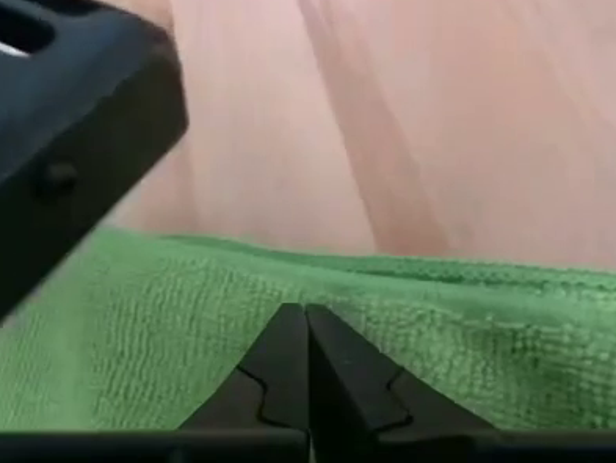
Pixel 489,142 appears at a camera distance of 5 inches.
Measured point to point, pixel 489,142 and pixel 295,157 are 2 inches apart.
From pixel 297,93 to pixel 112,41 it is 3 inches.
